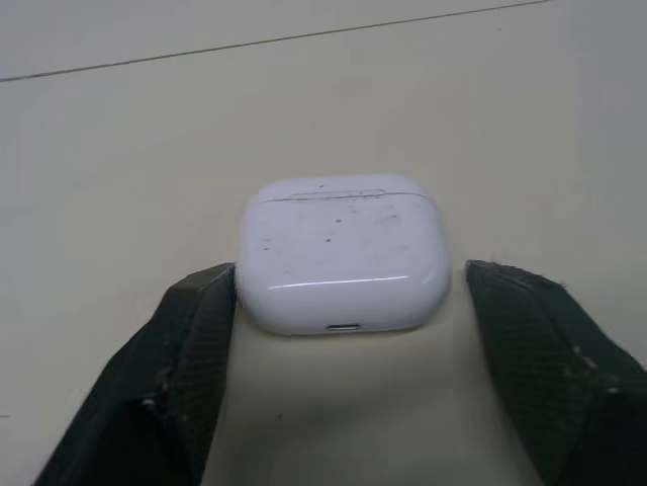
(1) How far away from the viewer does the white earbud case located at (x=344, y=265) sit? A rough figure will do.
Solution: 0.09 metres
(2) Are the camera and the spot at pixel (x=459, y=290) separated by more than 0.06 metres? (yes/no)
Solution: yes
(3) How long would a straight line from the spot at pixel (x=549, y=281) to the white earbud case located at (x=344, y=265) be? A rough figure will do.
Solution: 0.04 metres
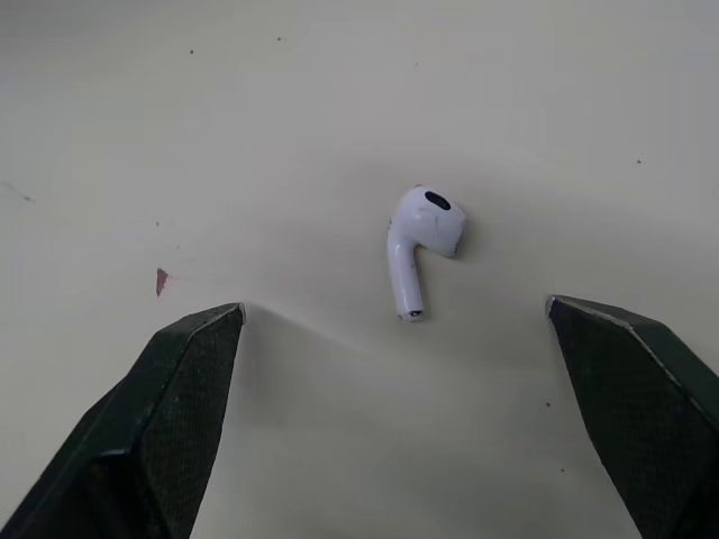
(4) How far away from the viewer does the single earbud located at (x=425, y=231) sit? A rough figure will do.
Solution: 0.10 metres
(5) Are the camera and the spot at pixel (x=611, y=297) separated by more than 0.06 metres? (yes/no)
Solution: yes
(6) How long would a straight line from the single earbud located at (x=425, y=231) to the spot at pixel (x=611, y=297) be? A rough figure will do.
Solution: 0.05 metres
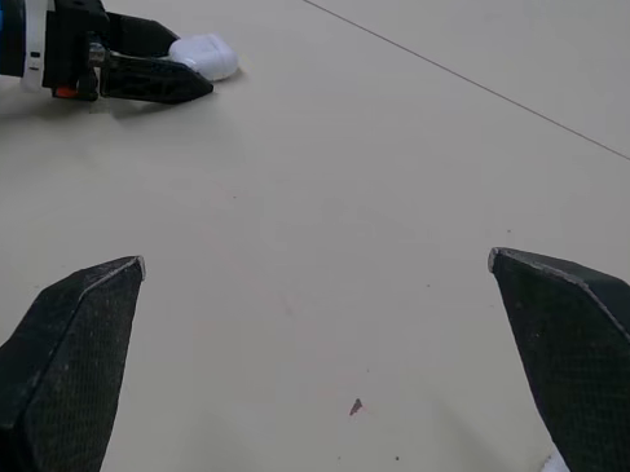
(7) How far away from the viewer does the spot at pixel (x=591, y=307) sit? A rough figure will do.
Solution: 0.07 metres
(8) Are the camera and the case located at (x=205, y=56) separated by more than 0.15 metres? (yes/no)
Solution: yes
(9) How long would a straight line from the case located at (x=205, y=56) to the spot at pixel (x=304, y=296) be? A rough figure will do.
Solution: 0.21 metres
